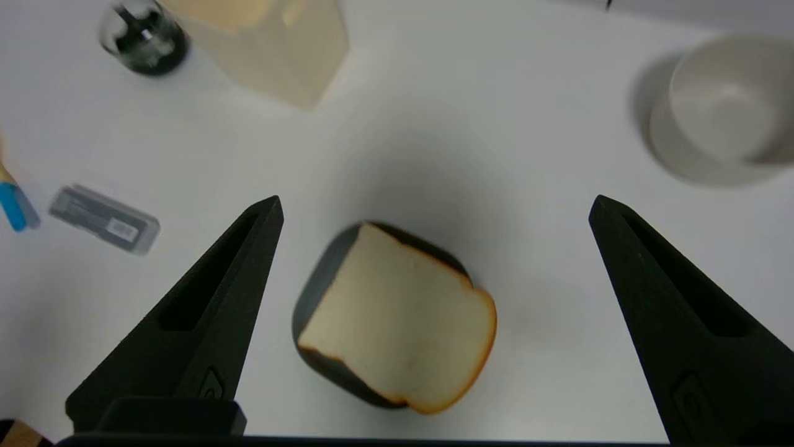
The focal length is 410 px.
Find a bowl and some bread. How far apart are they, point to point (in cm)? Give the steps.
Bowl: pixel (720, 105), depth ≈ 34.2 cm
Bread: pixel (397, 323), depth ≈ 29.7 cm
Gap in the image plane ≈ 32.6 cm
Depth gap = 34.2 − 29.7 = 4.5 cm
Straight-line distance = √(gap in the image plane² + depth gap²) = √(32.6² + 4.5²) = 32.9 cm
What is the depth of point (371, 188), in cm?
38.0
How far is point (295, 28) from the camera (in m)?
0.342
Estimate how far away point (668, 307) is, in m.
0.087
